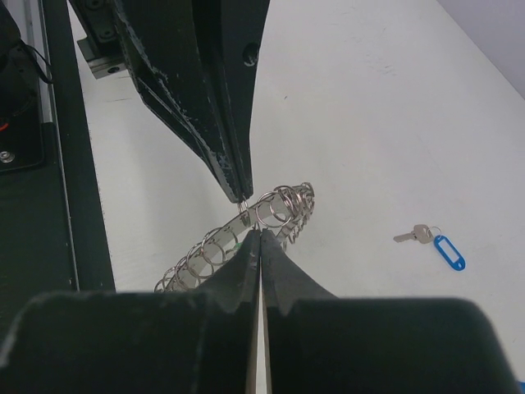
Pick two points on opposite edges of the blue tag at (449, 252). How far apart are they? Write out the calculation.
True span ~ 4.9 cm
Endpoints: (436, 236), (463, 269)
Apparent span = sqrt((463 - 436)**2 + (269 - 236)**2) = 43 px
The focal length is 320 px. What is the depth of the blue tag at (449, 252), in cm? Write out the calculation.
Depth = focal length * true span / apparent span = 320 * 4.9 / 43 = 36.5 cm
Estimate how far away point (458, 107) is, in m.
0.52
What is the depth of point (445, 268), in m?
0.39
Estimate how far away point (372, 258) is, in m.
0.38
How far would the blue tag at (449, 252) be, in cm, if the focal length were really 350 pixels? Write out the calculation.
Depth = focal length * true span / apparent span = 350 * 4.9 / 43 = 39.9 cm
